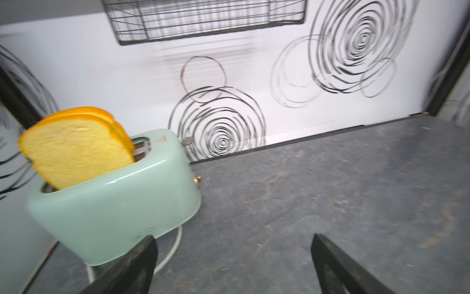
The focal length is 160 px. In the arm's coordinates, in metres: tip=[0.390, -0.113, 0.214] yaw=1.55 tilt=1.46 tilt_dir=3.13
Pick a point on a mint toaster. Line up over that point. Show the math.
Mint toaster: pixel (114, 203)
Where the gripper would land: below the image
Gap right in the image ≈ -0.188 m
Gap up in the image ≈ 0.114 m
Image right, in the arm's axes = (cos(yaw), sin(yaw)) = (cos(1.55), sin(1.55)) = (0.021, 1.000)
Image up, in the arm's axes = (-sin(yaw), cos(yaw)) = (-1.000, 0.021)
Move = gap right · image right + gap up · image up = -0.188 · (0.021, 1.000) + 0.114 · (-1.000, 0.021) = (-0.118, -0.186) m
New position = tip + move = (0.390, -0.113) + (-0.118, -0.186) = (0.272, -0.299) m
Length of the move = √((-0.118)² + (-0.186)²) = 0.220 m
Lined up before the move (within 0.02 m)? 0.220 ≥ 0.02, so no
